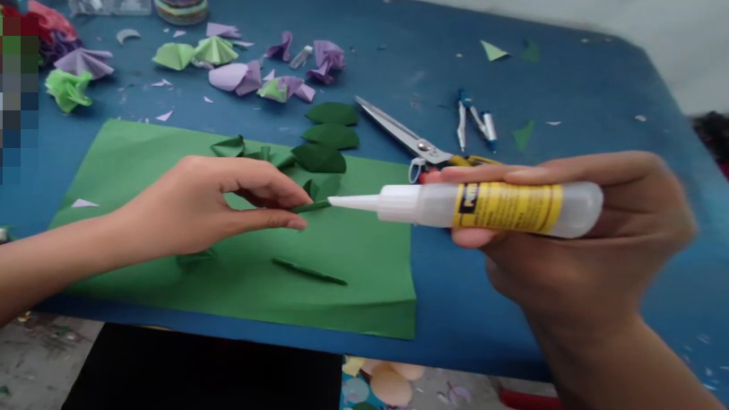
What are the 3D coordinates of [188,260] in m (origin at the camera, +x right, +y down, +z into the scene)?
(-0.129, 0.055, 0.185)

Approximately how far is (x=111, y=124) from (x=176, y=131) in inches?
2.38

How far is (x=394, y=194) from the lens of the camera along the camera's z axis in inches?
5.94

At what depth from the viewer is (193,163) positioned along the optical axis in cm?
12.7

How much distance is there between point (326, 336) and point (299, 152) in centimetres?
20.3

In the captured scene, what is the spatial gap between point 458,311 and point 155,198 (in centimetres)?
24.9

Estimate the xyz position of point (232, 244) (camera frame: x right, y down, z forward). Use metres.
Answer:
(-0.103, 0.042, 0.210)

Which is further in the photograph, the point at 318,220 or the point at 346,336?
the point at 318,220

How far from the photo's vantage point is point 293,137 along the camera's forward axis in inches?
11.31

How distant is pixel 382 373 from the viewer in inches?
34.44

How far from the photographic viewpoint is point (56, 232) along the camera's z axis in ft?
0.35

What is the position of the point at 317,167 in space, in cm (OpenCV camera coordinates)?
(-4.3, -4.6, 27.5)

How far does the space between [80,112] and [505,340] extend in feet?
1.45

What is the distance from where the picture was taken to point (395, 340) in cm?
22.6

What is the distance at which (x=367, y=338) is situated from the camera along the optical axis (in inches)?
8.56

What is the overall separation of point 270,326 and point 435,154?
0.26 m

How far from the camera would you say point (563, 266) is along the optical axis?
0.521ft

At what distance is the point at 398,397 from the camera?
0.87 metres

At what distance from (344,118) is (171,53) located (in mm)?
196
